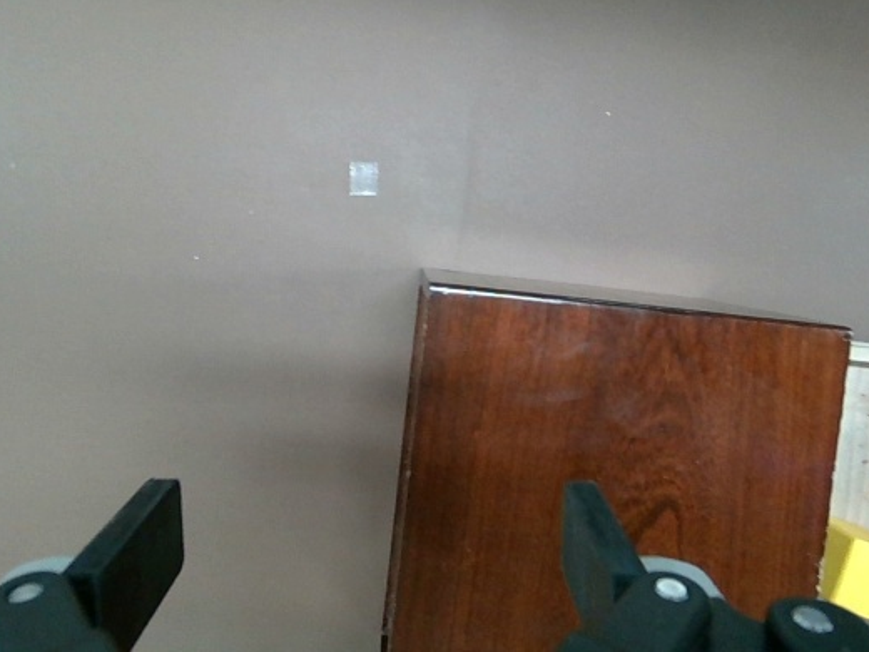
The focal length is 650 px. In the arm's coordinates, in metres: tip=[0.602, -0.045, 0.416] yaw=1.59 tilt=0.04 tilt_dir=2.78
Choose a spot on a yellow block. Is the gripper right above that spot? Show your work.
Yellow block: at (868, 575)
Where the gripper would land: (396, 304)
Gap right in the picture ≈ 0.315 m
Gap up in the picture ≈ -0.169 m
Picture right, in the arm's axes = (cos(yaw), sin(yaw)) = (cos(1.59), sin(1.59)) = (-0.019, 1.000)
Picture up, in the arm's axes = (-sin(yaw), cos(yaw)) = (-1.000, -0.019)
Move = gap right × picture right + gap up × picture up = 0.315 × (-0.019, 1.000) + (-0.169) × (-1.000, -0.019) = (0.163, 0.318) m
New position = tip + move = (0.602, -0.045) + (0.163, 0.318) = (0.765, 0.273) m
Distance to move = √(0.163² + 0.318²) = 0.357 m
Lined up (within 0.02 m)? 0.357 ≥ 0.02, so no
